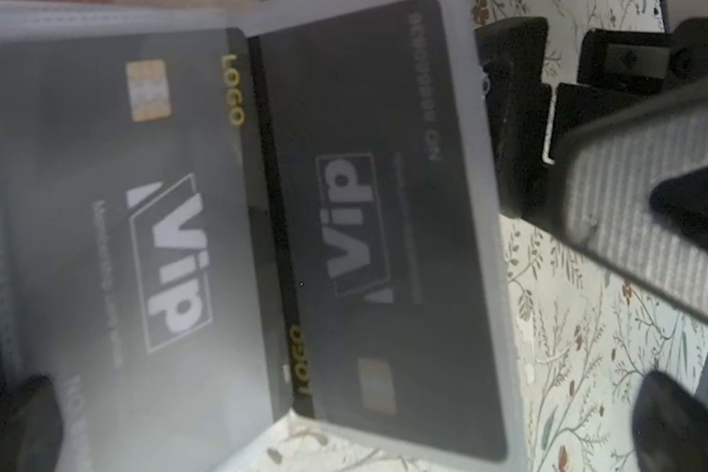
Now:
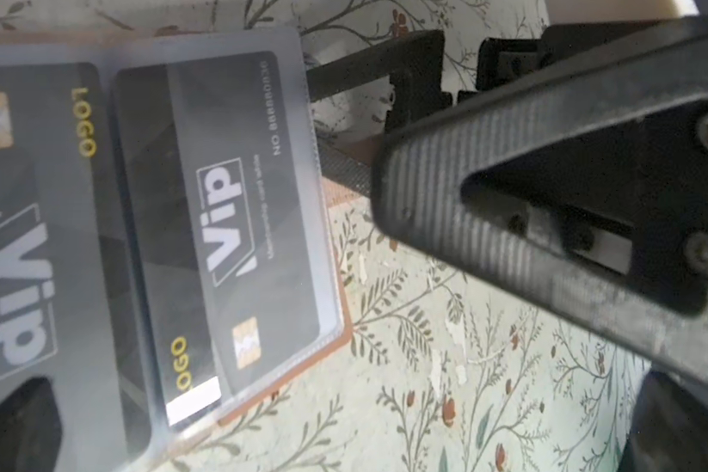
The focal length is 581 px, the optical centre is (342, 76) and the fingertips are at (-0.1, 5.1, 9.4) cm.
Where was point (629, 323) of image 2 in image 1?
out of view
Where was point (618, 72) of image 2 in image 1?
out of view
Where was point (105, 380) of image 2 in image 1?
[251, 352]
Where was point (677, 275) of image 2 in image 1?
out of view
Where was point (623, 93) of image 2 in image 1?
out of view
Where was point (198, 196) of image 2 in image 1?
[318, 188]
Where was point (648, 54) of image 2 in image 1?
out of view
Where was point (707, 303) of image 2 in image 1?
out of view
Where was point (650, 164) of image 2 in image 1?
out of view
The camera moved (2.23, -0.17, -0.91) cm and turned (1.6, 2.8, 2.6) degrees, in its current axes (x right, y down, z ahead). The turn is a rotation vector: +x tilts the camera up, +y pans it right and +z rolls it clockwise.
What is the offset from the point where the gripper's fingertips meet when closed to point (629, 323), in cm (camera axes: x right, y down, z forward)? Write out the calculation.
In image 1: out of view, so can't triangulate
Depth by eye ≈ 10.3 cm
Right of the camera ≈ 5.1 cm
Down from the camera ≈ 4.1 cm
From the fingertips = (right, down, depth) − fingertips = (5.1, 4.1, 10.3) − (-0.1, 5.1, 9.4) = (5.2, -1.0, 0.9) cm
Would closing now pinch that exact spot? no
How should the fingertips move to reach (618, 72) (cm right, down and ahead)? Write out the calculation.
In image 1: out of view, so can't triangulate
Depth by eye ≈ 10.2 cm
Right of the camera = (x − centre x) × depth / focal length = (618 − 342) × 10.2 / 581 = 4.8 cm
Down from the camera = (y − centre y) × depth / focal length = (72 − 76) × 10.2 / 581 = -0.1 cm
From the fingertips = (right, down, depth) − fingertips = (4.8, -0.1, 10.2) − (-0.1, 5.1, 9.4) = (4.9, -5.2, 0.8) cm
Would closing now pinch that exact spot? no
